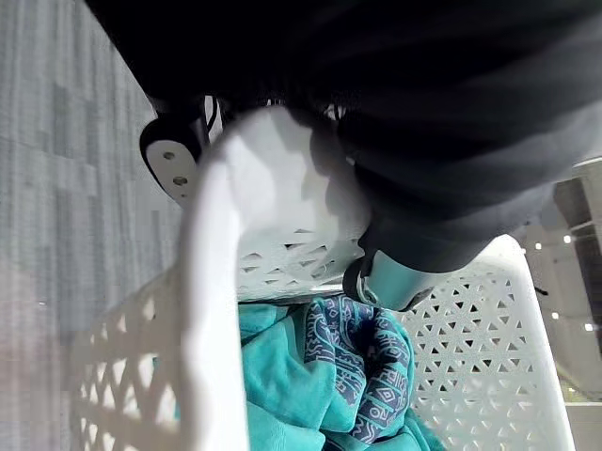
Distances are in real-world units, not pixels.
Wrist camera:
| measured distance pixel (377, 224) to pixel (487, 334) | 0.190 meters |
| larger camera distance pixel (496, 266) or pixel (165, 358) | pixel (496, 266) |
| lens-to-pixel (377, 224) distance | 0.081 meters |
